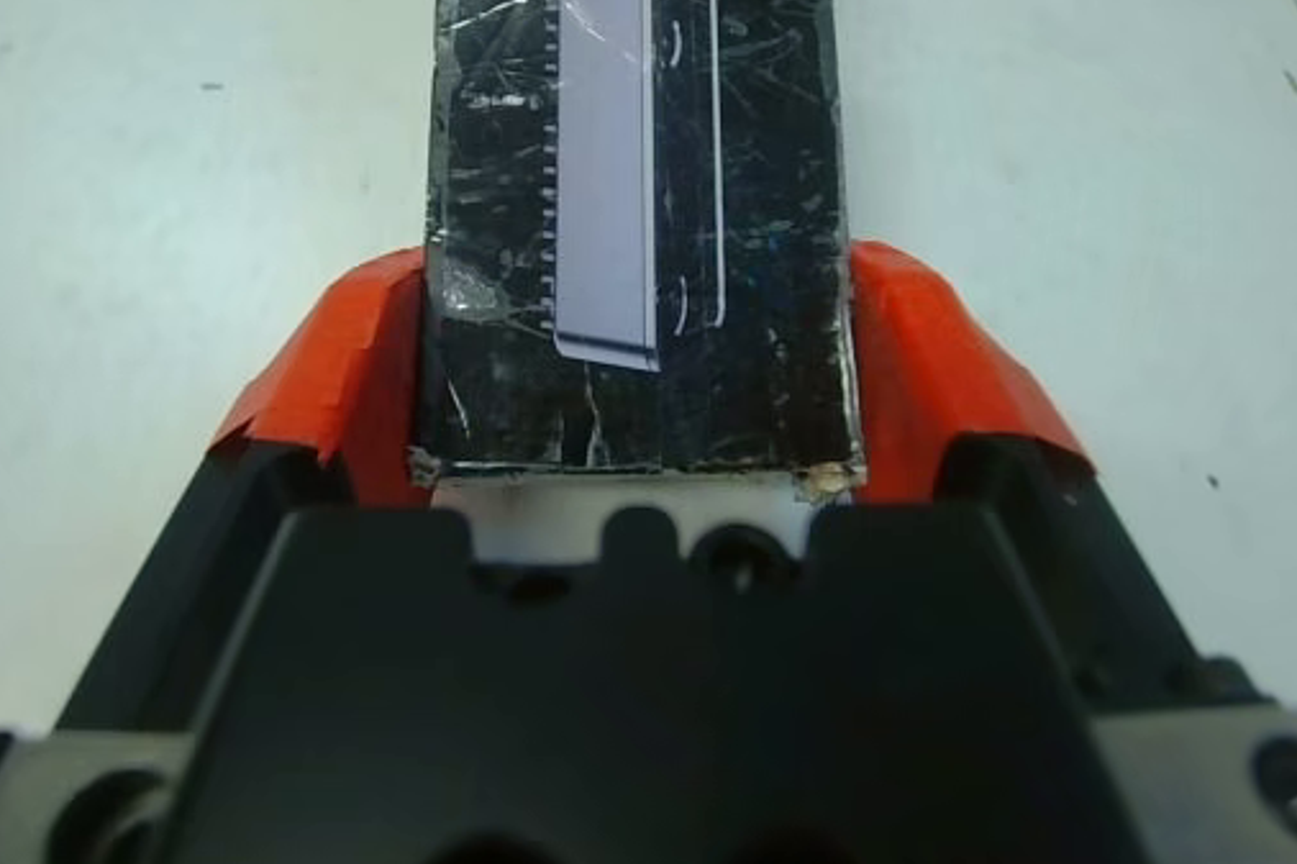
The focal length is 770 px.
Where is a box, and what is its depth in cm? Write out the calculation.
Position in the image: (639, 237)
Edges: (436, 89), (835, 96)
Apparent size = sqrt((835 - 436)**2 + (96 - 89)**2) = 399 px
Physical size ~ 6.0 cm
Distance = focal length * physical size / apparent size = 770 * 6.0 / 399 = 11.6 cm
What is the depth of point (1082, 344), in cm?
16.1
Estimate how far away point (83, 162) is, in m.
0.139
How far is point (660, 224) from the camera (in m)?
0.111
